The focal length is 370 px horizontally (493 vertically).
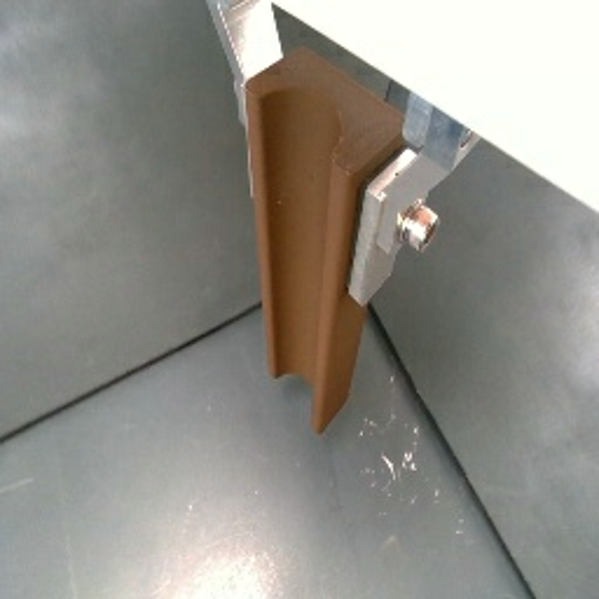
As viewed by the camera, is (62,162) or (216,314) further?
(216,314)

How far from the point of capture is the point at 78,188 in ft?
0.809

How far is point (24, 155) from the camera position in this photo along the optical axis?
234 mm

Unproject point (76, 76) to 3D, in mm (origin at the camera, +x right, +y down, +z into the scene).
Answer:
(-141, -111, 237)

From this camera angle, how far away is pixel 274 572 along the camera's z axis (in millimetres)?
232

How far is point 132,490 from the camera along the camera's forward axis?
250 millimetres

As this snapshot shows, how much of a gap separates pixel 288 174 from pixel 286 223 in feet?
0.069

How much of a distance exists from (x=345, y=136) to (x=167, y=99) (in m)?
0.187

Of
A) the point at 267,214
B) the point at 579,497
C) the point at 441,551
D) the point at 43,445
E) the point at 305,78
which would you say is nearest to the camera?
the point at 305,78

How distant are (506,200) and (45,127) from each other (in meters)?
0.310

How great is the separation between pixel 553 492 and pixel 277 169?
0.218 metres

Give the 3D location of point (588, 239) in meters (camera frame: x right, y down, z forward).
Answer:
(0.180, -0.028, 0.220)

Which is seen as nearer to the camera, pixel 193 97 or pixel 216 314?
pixel 193 97

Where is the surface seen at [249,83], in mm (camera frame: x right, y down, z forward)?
(-15, -56, 124)

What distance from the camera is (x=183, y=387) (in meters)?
0.282

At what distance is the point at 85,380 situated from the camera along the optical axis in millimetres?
267

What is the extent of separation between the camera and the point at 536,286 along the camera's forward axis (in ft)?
0.768

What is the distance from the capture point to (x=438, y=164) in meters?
0.097

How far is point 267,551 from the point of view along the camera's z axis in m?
0.237

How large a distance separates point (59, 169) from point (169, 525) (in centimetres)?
19.2

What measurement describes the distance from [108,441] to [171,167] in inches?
6.13

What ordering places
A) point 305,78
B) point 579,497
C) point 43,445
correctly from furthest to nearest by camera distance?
point 43,445, point 579,497, point 305,78

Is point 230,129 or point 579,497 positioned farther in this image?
point 230,129
